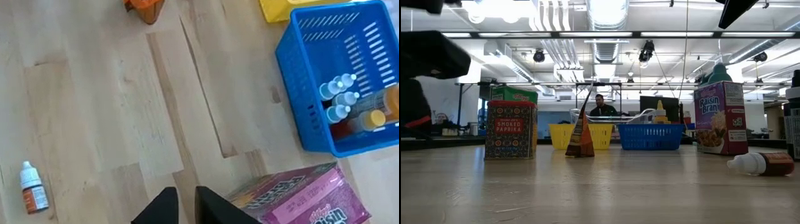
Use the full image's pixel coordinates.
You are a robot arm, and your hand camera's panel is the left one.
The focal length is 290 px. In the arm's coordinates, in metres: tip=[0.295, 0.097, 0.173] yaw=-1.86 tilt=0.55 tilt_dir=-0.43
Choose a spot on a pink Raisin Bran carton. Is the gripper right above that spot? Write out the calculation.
Pink Raisin Bran carton: at (303, 208)
Going straight down, the gripper lands at: (159, 205)
Offset right in the image ≈ 0.082 m
Offset up in the image ≈ -0.002 m
Image right, in the arm's axes = (cos(yaw), sin(yaw)) = (cos(-1.86), sin(-1.86)) = (-0.285, -0.958)
Image up, in the arm's axes = (-sin(yaw), cos(yaw)) = (0.958, -0.285)
Move = offset right · image right + offset up · image up = 0.082 · (-0.285, -0.958) + (-0.002) · (0.958, -0.285) = (-0.025, -0.078) m
New position = tip + move = (0.295, 0.097) + (-0.025, -0.078) = (0.270, 0.019) m
Distance to move = √((-0.025)² + (-0.078)²) = 0.082 m
Lined up (within 0.02 m)? 0.082 ≥ 0.02, so no
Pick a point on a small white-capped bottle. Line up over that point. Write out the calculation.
Small white-capped bottle: at (33, 189)
Going straight down, the gripper lands at: (159, 205)
Offset right in the image ≈ -0.113 m
Offset up in the image ≈ 0.013 m
Image right, in the arm's axes = (cos(yaw), sin(yaw)) = (cos(-1.86), sin(-1.86)) = (-0.285, -0.958)
Image up, in the arm's axes = (-sin(yaw), cos(yaw)) = (0.958, -0.285)
Move = offset right · image right + offset up · image up = -0.113 · (-0.285, -0.958) + 0.013 · (0.958, -0.285) = (0.045, 0.105) m
New position = tip + move = (0.295, 0.097) + (0.045, 0.105) = (0.340, 0.202) m
Distance to move = √(0.045² + 0.105²) = 0.114 m
Lined up already (within 0.02 m)? 0.114 ≥ 0.02, so no
